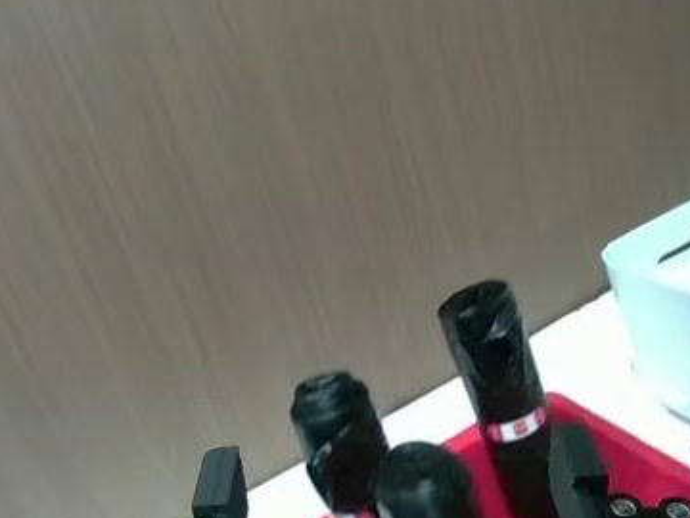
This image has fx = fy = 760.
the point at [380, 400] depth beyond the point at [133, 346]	10 cm
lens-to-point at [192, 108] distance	52 cm
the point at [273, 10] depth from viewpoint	53 cm
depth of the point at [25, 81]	47 cm
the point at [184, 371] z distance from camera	56 cm
